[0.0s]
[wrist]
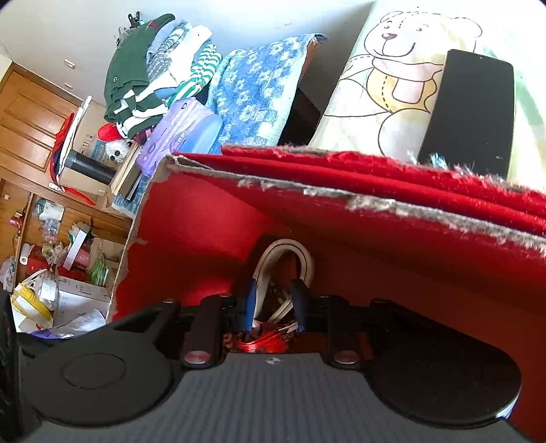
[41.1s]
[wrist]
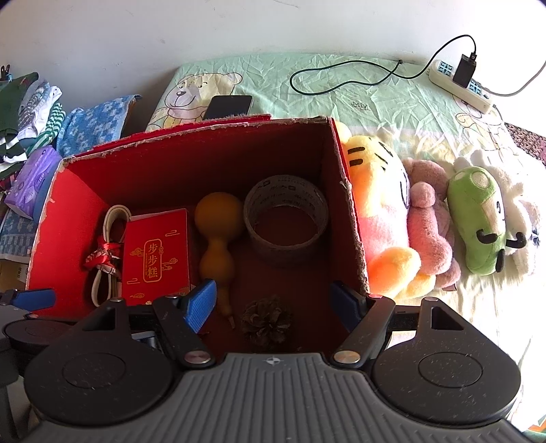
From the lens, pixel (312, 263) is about 269 millimeters away.
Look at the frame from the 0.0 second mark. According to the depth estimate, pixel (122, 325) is 63 millimeters from the camera.
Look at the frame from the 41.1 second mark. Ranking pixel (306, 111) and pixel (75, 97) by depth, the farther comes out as pixel (75, 97).
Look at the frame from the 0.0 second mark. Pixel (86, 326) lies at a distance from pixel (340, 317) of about 1519 millimeters.
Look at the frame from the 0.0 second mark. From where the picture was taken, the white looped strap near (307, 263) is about 167 millimeters away.
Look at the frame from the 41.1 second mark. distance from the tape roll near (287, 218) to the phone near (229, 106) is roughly 228 millimeters
